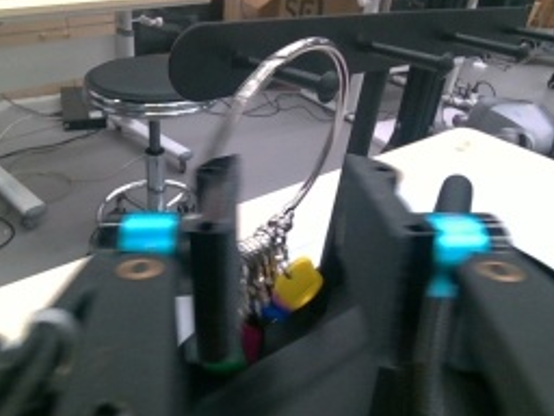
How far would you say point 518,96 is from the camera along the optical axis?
9.398 feet

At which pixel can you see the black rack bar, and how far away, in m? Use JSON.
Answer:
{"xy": [247, 48], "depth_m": 0.157}

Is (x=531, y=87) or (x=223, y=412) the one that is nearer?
(x=223, y=412)

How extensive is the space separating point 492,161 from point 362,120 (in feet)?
1.295

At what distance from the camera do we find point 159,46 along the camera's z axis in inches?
101.09

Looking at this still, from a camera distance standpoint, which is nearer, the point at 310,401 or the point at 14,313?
the point at 310,401

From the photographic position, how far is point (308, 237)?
0.401m

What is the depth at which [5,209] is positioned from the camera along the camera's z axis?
1423 millimetres

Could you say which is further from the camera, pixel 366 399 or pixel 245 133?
pixel 245 133

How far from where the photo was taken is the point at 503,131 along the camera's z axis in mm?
1832

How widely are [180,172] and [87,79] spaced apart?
74.6cm

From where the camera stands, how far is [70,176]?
1627 mm

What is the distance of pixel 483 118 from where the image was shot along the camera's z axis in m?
1.917

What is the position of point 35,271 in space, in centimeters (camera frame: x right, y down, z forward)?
(-64.0, 16.9, 121.4)

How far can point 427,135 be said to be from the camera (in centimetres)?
142.6

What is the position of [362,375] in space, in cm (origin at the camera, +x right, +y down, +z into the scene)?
(5.0, 9.8, 28.1)

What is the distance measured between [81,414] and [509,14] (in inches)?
11.54

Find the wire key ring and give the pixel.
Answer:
[334,72]

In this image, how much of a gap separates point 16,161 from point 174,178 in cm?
59.8
